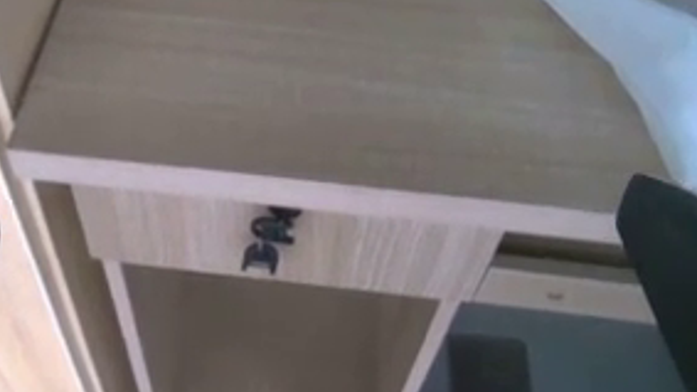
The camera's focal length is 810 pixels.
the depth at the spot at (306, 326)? about 40.5 inches
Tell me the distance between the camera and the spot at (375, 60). about 20.8 inches
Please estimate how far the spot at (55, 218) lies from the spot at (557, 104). about 13.5 inches
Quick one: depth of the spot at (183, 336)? about 38.5 inches
